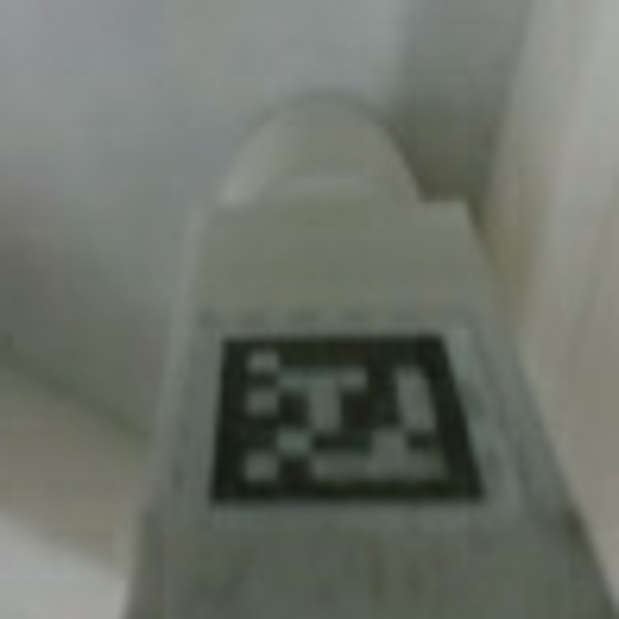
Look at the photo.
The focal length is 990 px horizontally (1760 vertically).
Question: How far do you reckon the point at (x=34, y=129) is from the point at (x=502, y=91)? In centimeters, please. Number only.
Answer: 6.5

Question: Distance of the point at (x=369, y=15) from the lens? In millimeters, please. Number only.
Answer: 137

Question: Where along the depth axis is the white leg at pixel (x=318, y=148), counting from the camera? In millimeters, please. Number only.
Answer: 132

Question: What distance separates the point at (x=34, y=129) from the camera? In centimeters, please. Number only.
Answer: 13.7

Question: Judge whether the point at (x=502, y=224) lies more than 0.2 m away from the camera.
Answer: nope

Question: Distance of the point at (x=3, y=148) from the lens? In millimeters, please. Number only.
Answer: 137

